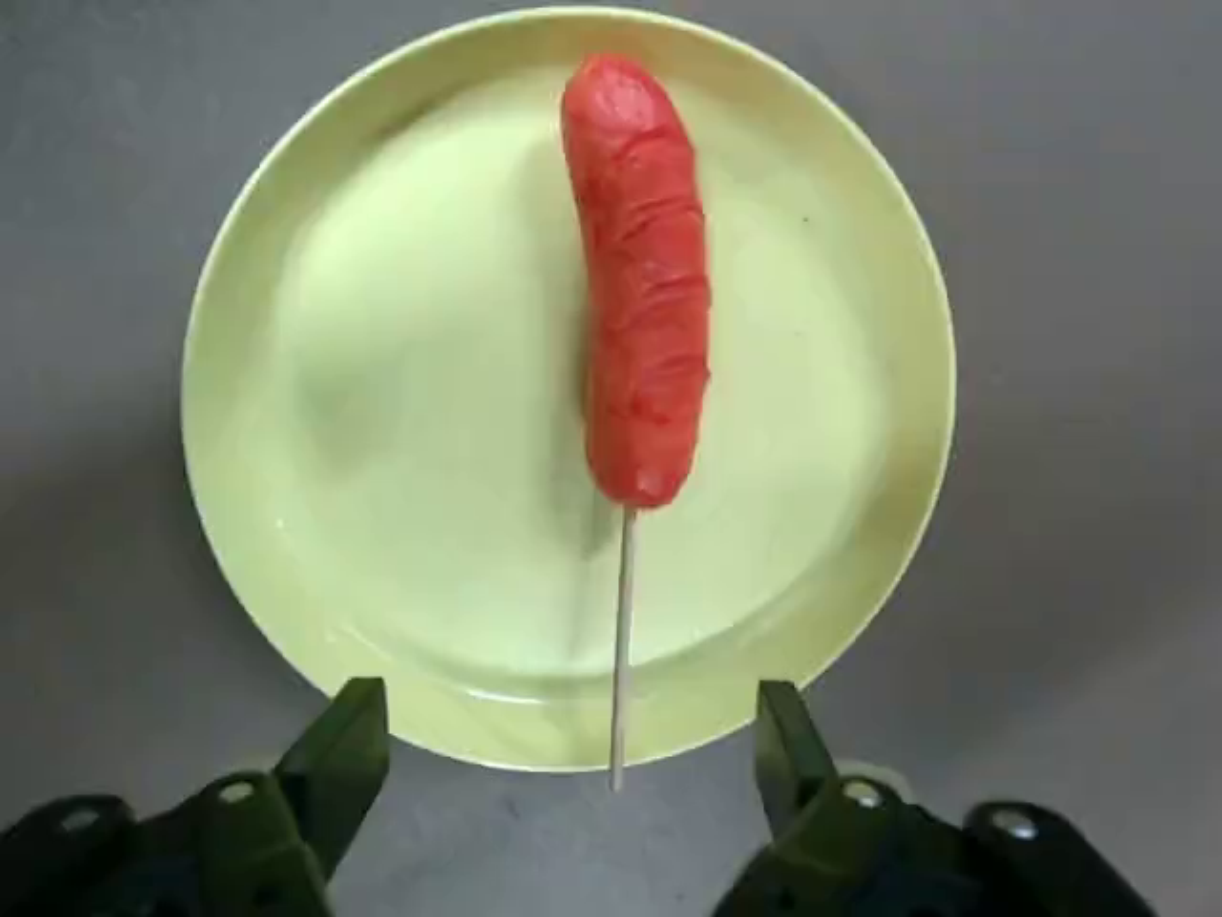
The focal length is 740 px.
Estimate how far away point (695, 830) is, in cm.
23.6
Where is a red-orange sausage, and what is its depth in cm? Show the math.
Pixel: (642, 363)
Edges: (624, 57), (658, 505)
Apparent size = √((658 − 624)² + (505 − 57)²) = 449 px
True size ≈ 9.6 cm
Depth = focal length × true size ÷ apparent size = 740 × 9.6 ÷ 449 = 15.8 cm
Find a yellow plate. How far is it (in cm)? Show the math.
Pixel: (382, 383)
Edges: (182, 388), (953, 388)
Apparent size = 953 − 182 = 771 px
True size ≈ 18.0 cm
Depth = focal length × true size ÷ apparent size = 740 × 18.0 ÷ 771 = 17.3 cm
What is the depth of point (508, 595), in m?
0.201
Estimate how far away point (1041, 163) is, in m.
0.195
